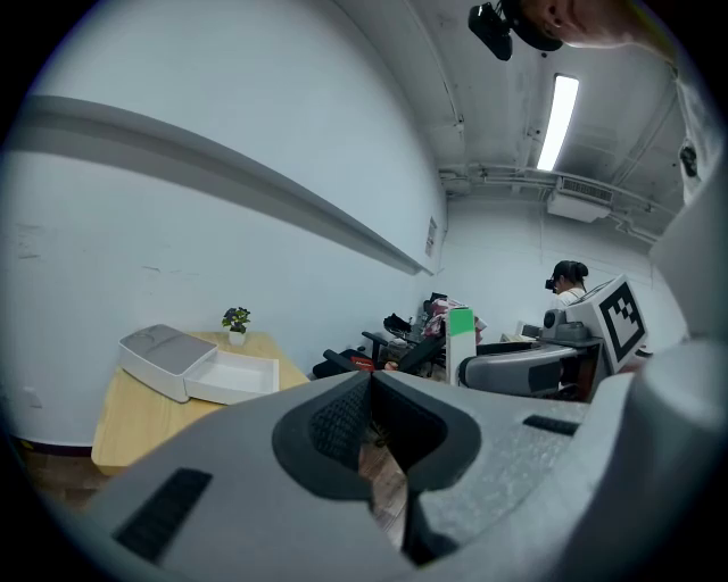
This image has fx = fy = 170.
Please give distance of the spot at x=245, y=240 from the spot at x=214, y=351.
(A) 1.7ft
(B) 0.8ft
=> A
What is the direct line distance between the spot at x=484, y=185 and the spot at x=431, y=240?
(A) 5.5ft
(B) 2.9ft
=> A
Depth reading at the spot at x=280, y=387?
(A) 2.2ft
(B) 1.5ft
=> B
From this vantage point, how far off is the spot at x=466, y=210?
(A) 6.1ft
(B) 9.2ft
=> B
